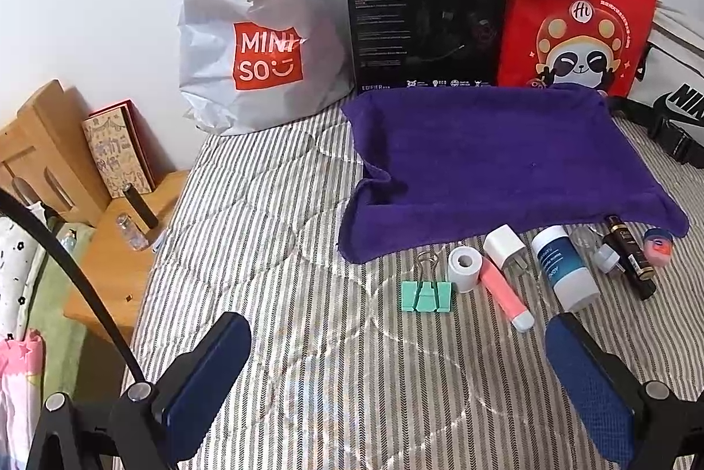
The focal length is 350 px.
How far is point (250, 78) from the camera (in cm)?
37.3
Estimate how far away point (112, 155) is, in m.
0.578
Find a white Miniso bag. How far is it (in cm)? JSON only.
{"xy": [262, 53], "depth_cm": 35.5}
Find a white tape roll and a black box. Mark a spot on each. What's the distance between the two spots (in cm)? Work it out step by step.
White tape roll: pixel (463, 265), depth ≈ 29.6 cm
Black box: pixel (425, 6), depth ≈ 39.4 cm
Gap across the image ≈ 31.1 cm
Depth gap = 39.4 − 29.6 = 9.8 cm
Total distance = √(gap across the image² + depth gap²) = √(31.1² + 9.8²) = 32.6 cm
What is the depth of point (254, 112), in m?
0.425
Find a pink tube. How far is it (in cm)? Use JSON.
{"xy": [517, 314], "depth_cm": 27.0}
